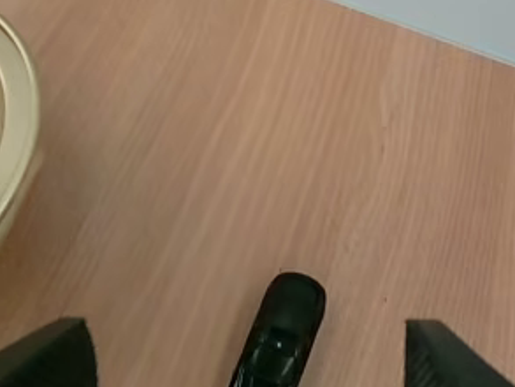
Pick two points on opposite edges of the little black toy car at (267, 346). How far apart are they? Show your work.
Real size ≈ 2.7 cm
Edges: (246, 339), (306, 361)
Size in pixels = sqrt((306 - 246)^2 + (361 - 339)^2) = 64 px
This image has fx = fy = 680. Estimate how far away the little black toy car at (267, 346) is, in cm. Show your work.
Depth = focal length * real size / size in pixels = 680 * 2.7 / 64 = 28.7 cm
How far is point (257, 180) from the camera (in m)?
0.351
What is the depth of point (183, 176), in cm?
34.3
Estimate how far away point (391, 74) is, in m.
0.409
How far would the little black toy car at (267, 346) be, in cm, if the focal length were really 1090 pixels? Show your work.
Depth = focal length * real size / size in pixels = 1090 * 2.7 / 64 = 46.0 cm
